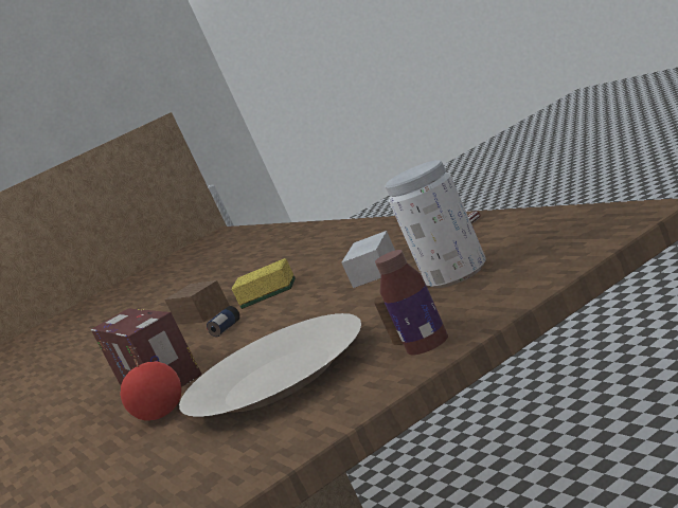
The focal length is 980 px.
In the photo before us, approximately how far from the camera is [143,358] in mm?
1228

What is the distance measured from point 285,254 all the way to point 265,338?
0.558 metres

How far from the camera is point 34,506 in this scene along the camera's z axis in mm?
1066

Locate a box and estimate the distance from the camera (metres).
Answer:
(145, 343), 1.229 metres

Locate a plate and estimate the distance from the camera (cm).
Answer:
(271, 366), 115.6 cm

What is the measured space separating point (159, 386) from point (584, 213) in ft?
1.825

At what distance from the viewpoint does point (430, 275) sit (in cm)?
116.8

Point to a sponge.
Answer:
[264, 283]

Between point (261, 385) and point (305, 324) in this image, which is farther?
point (305, 324)

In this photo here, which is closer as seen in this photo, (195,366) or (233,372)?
(233,372)

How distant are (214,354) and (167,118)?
1148 millimetres

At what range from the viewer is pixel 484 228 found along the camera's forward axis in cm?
134.6

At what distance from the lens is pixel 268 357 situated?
118.5 centimetres

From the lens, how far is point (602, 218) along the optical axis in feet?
3.800

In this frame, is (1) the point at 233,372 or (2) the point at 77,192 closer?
(1) the point at 233,372

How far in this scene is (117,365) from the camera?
4.417 ft

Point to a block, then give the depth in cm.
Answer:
[366,257], 132.7 cm

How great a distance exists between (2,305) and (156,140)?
0.523 m

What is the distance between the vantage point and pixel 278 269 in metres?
1.491

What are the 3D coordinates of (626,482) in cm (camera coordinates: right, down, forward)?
(64.2, 51.0, 218.5)

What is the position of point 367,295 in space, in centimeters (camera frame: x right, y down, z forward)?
(3.7, 5.5, 128.1)
